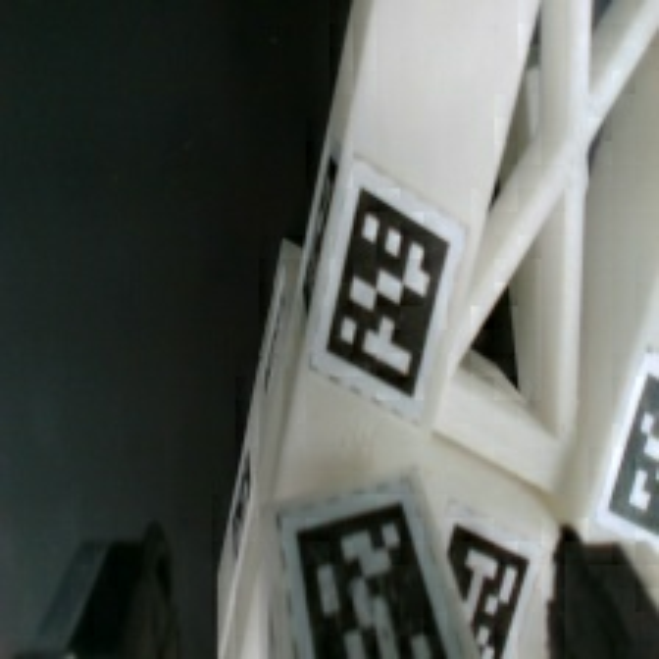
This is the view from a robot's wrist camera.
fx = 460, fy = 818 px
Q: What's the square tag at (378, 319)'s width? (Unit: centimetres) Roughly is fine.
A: The span of the square tag at (378, 319) from edge to edge is 3 centimetres.
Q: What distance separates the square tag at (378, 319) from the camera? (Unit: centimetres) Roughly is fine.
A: The square tag at (378, 319) has a depth from the camera of 10 centimetres.
